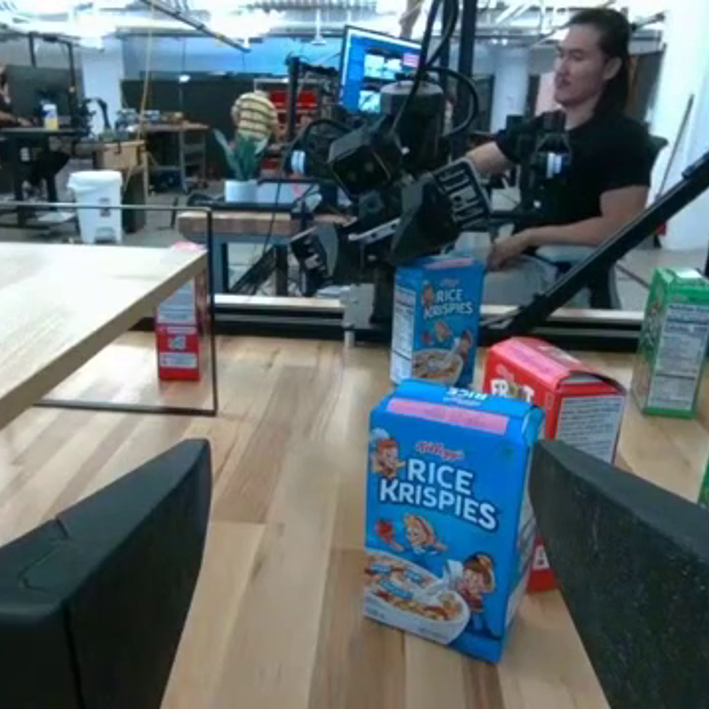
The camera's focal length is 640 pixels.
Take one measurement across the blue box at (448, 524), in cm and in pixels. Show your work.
Real size: about 13.0 cm
Edge pixels: (441, 643), (458, 388)
Apparent size = sqrt((458 - 441)^2 + (643 - 388)^2) = 256 px
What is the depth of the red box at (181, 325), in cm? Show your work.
Real size: about 5.2 cm
Edge pixels: (156, 325), (207, 325)
Apparent size = 207 - 156 = 51 px
Distance from the camera = focal length * real size / apparent size = 640 * 5.2 / 51 = 65.3 cm
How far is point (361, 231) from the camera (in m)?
0.57
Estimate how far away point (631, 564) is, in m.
0.08
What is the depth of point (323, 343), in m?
0.76
